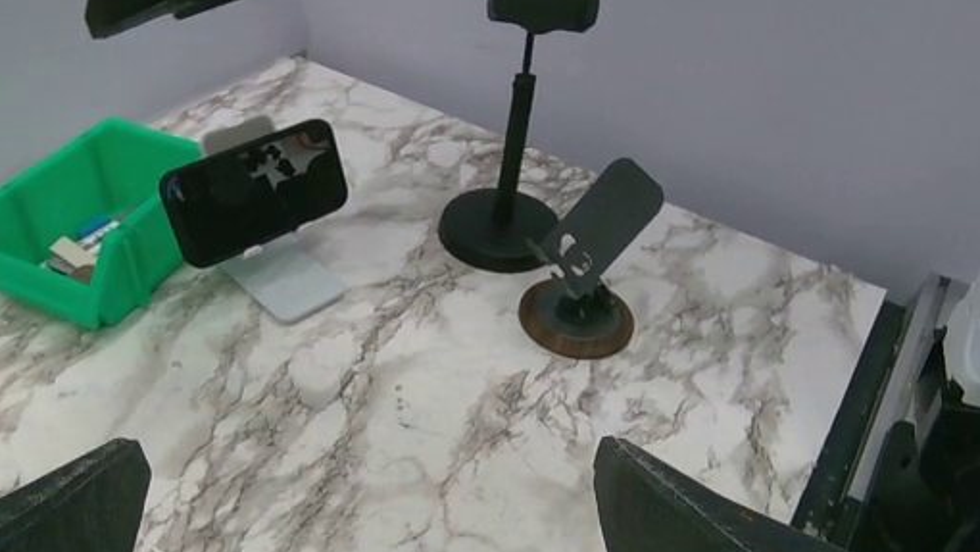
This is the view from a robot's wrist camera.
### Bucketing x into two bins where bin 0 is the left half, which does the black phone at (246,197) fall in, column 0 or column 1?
Column 0.

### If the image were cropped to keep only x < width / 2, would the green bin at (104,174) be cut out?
No.

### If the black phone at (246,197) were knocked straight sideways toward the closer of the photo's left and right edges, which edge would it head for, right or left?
Left.

